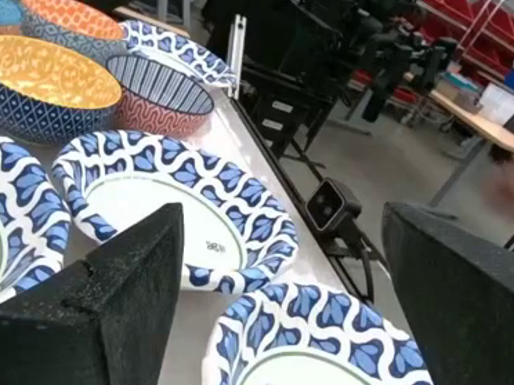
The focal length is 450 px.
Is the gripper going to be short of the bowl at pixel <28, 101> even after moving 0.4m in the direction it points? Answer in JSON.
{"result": false}

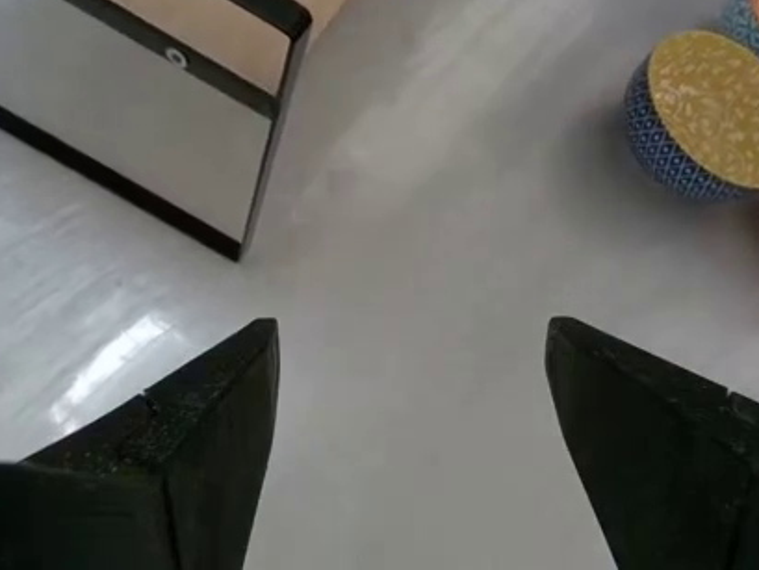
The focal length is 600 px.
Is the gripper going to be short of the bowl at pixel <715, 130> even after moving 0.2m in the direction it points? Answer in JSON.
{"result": true}

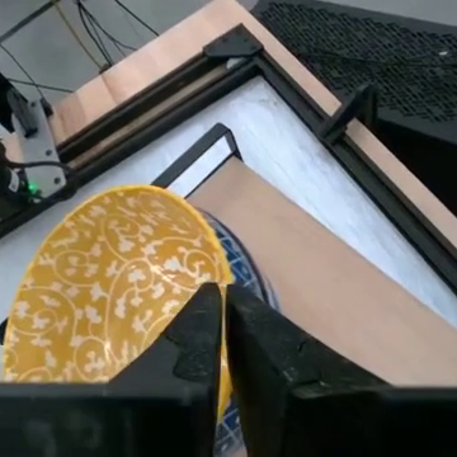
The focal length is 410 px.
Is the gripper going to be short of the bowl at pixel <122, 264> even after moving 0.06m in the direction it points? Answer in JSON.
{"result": true}

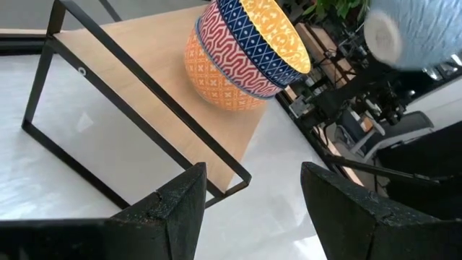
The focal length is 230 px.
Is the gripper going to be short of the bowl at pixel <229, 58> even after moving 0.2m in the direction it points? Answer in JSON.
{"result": false}

